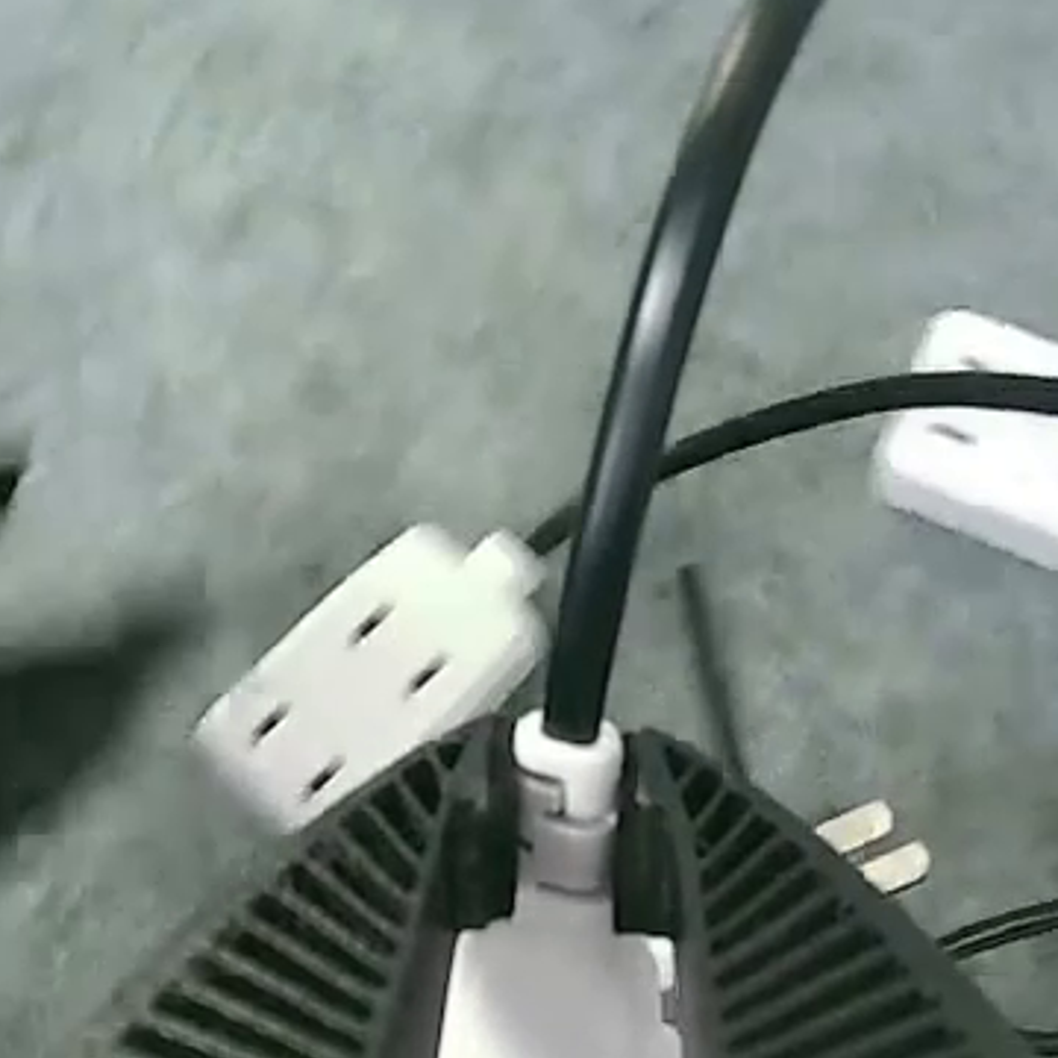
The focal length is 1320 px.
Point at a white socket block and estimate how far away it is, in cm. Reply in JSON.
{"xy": [380, 674], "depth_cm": 19.7}
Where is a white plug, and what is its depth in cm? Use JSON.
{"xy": [548, 1027], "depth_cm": 13.7}
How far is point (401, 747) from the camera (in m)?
0.194
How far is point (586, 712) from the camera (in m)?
0.122
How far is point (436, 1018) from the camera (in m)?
0.100
